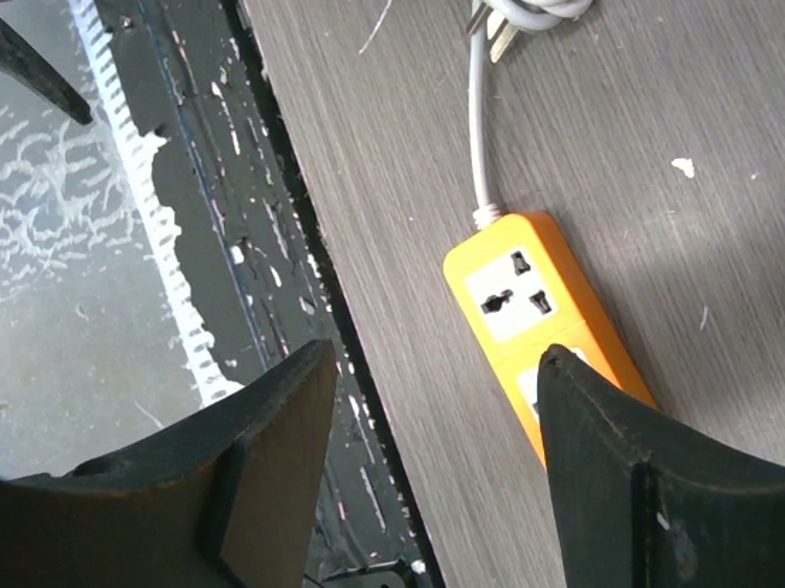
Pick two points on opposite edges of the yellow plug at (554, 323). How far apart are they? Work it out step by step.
Real size ≈ 5.5 cm
Edge pixels: (488, 358), (599, 300)
Size in the image = √((599 − 488)² + (358 − 300)²) = 125 px
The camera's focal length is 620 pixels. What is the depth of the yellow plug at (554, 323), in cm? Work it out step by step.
Depth = focal length × real size ÷ size in the image = 620 × 5.5 ÷ 125 = 27.3 cm
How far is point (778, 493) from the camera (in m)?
0.04
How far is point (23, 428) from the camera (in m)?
0.51
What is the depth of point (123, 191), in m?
0.42
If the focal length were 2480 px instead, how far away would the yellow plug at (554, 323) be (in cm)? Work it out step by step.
Depth = focal length × real size ÷ size in the image = 2480 × 5.5 ÷ 125 = 109.1 cm
